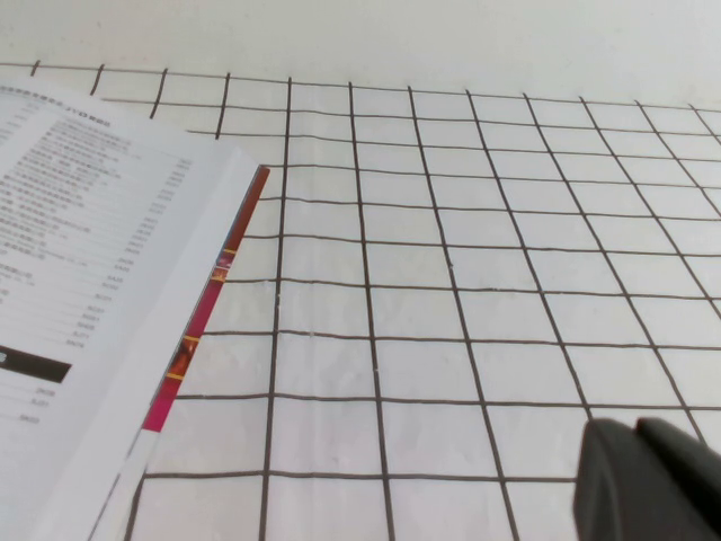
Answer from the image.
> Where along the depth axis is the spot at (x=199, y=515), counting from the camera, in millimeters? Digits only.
261
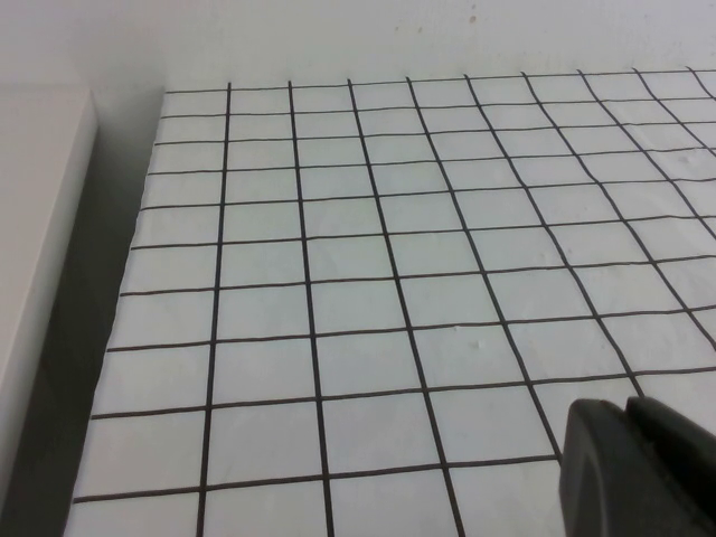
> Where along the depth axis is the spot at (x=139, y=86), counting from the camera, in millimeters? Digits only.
540
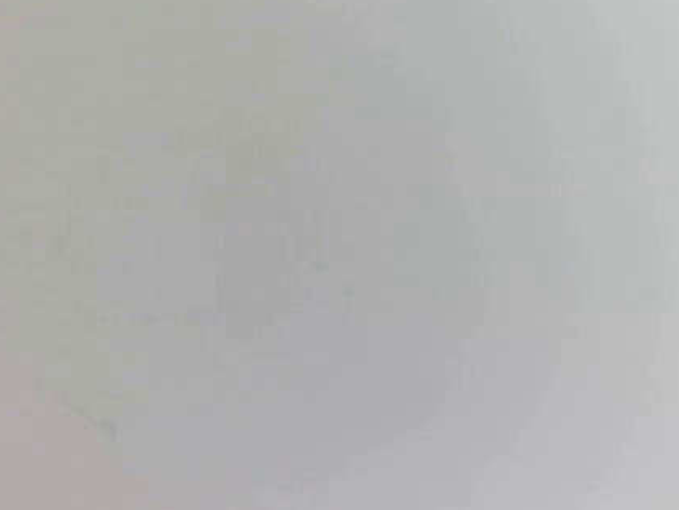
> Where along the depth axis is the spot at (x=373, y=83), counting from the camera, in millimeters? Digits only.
296
